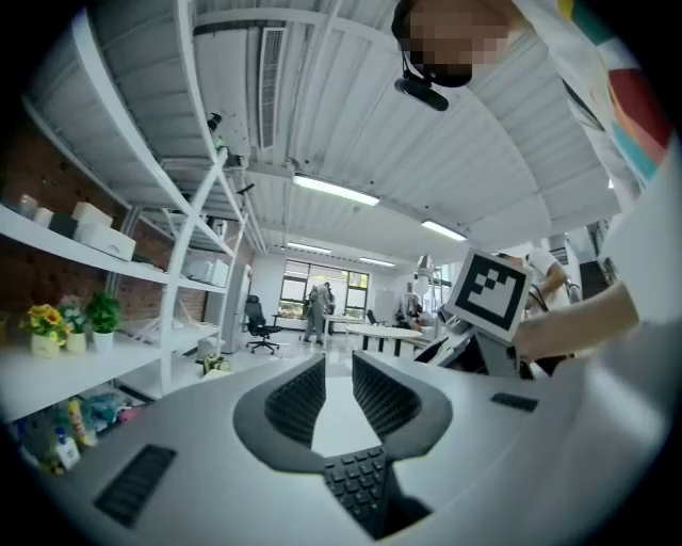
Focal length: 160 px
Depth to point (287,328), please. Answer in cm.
roughly 437.6cm
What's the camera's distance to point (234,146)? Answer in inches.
roughly 48.6in
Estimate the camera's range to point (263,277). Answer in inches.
roughly 172.3in
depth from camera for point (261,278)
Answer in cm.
roughly 436.3cm
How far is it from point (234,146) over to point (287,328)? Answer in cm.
roughly 430.5cm
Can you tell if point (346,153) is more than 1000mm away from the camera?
yes
